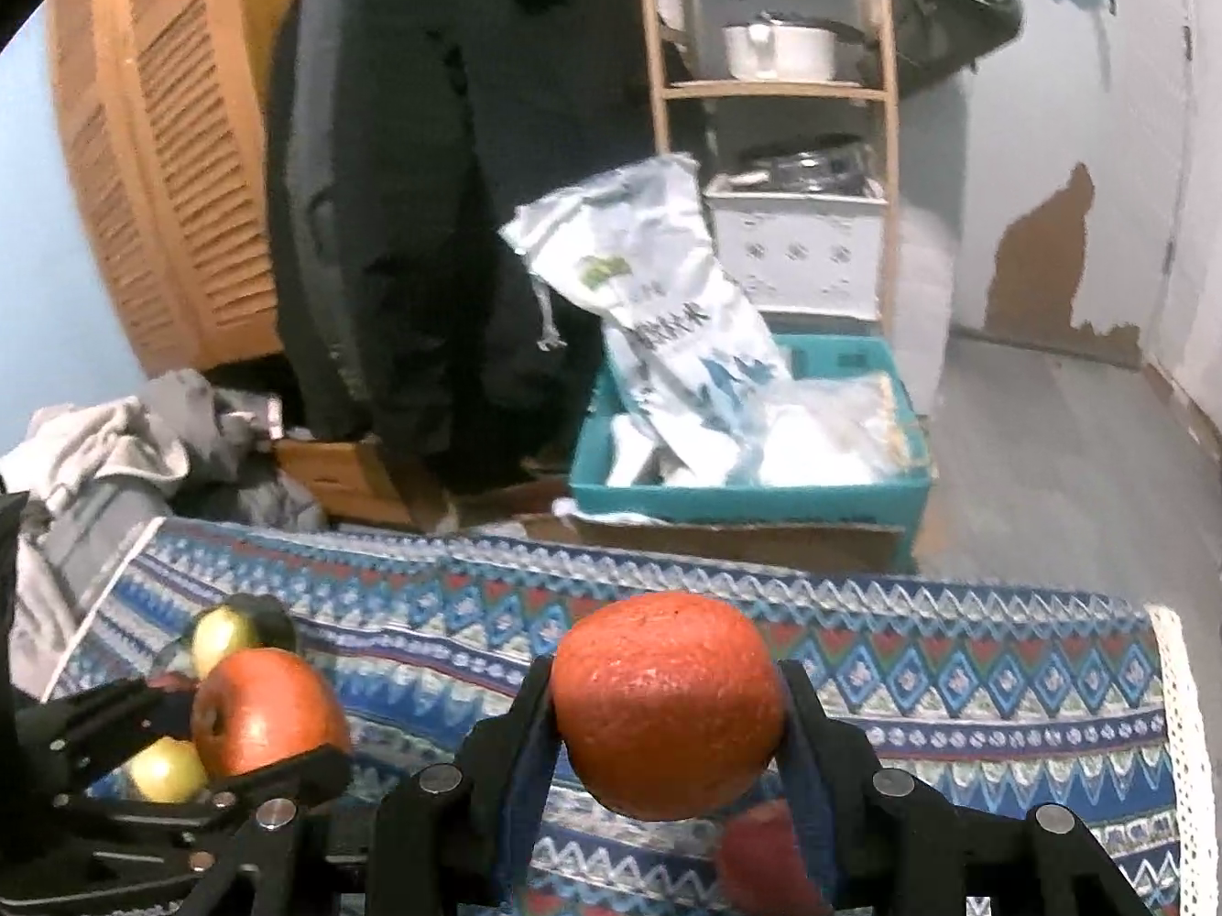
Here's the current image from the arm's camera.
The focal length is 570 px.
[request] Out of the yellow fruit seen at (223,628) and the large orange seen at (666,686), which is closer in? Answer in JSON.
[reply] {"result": "large orange"}
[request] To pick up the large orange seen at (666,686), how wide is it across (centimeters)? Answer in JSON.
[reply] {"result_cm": 4.1}
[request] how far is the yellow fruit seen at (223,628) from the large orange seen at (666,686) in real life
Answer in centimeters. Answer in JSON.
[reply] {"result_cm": 46.8}
